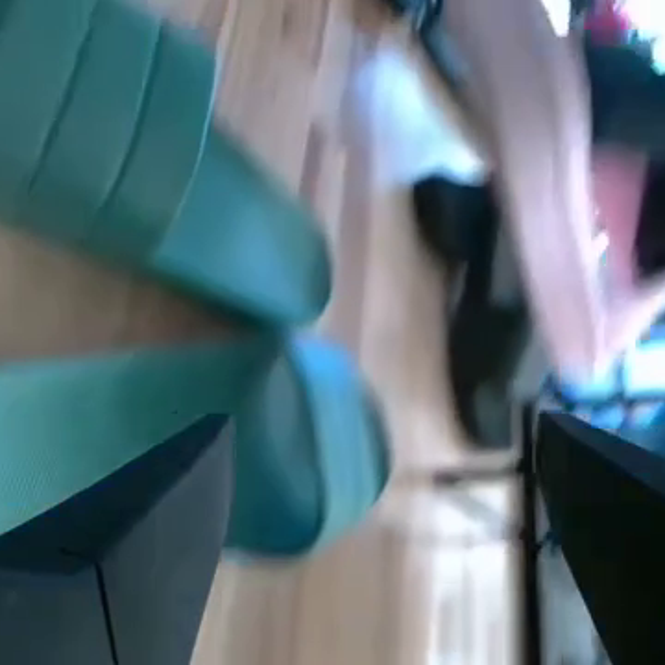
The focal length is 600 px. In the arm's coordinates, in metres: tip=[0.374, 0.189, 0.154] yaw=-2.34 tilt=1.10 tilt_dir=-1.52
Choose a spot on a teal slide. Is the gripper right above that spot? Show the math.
Teal slide: pixel (32, 102)
Going straight down, the gripper lands at: (14, 484)
Gap right in the picture ≈ -0.028 m (as if seen from straight overhead; perspective puts the point's pixel right of the landing spot)
Gap up in the picture ≈ 0.119 m
Picture right, in the arm's axes = (cos(yaw), sin(yaw)) = (cos(-2.34), sin(-2.34)) = (-0.696, -0.718)
Picture up, in the arm's axes = (-sin(yaw), cos(yaw)) = (0.718, -0.696)
Move = gap right * picture right + gap up * picture up = -0.028 * (-0.696, -0.718) + 0.119 * (0.718, -0.696) = (0.105, -0.063) m
Goal = tip + move = (0.374, 0.189) + (0.105, -0.063) = (0.479, 0.126) m
Distance to move = sqrt(0.105^2 + (-0.063)^2) = 0.122 m
Lined up (within 0.02 m)? 0.122 >= 0.02, so no
